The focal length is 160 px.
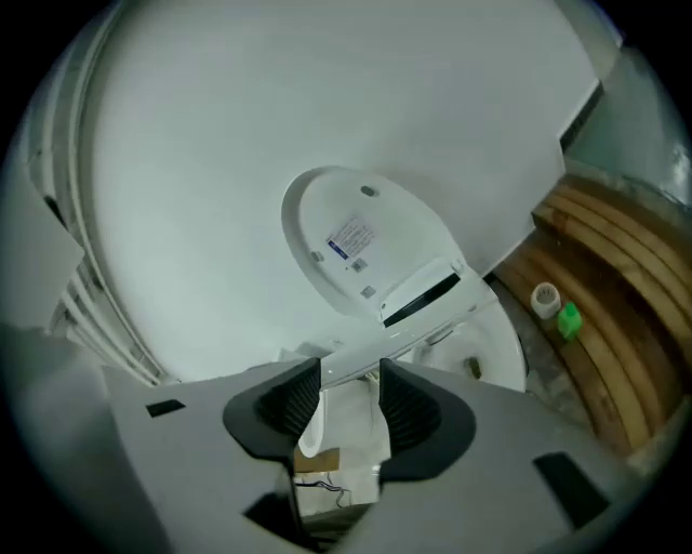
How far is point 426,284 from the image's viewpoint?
0.485m

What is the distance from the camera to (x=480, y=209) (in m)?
0.495

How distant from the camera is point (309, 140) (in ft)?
1.238

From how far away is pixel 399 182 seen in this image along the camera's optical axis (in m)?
0.451

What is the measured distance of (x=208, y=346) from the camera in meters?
1.113

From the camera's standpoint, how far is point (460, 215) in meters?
0.514

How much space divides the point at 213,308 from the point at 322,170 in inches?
38.15

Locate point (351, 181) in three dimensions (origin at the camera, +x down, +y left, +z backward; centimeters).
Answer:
(-25.5, -1.1, -39.6)

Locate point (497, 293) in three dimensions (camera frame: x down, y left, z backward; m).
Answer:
(0.087, -0.795, -0.680)

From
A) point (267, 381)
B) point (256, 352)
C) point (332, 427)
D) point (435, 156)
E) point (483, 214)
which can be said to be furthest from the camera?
point (256, 352)

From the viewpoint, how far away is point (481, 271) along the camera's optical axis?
674mm

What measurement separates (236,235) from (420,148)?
2.305ft

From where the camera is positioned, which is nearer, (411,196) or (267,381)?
(267,381)

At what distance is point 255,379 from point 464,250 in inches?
30.76

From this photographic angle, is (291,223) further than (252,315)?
No

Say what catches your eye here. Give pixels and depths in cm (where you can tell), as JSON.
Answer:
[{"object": "roll", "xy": [544, 294]}, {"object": "green bottle", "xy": [569, 319]}, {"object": "lid", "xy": [363, 243], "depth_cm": 49.4}]

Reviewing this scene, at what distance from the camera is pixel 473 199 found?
0.475m

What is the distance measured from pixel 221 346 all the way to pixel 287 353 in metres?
0.707
